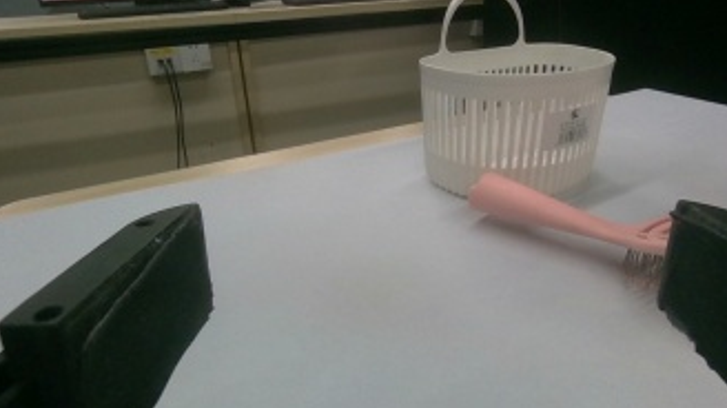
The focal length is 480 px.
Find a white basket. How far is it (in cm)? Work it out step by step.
Position in the image: (515, 118)
Opposite edges: (423, 77), (600, 115)
Apparent span = sqrt((600 - 423)^2 + (115 - 77)^2) = 181 px
Actual span: about 13.7 cm
Depth = focal length * actual span / apparent span = 480 * 13.7 / 181 = 36.3 cm
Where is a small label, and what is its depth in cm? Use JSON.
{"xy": [577, 129], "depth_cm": 35.6}
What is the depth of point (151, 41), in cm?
129.1
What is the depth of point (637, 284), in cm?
27.5
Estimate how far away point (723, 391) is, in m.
0.206
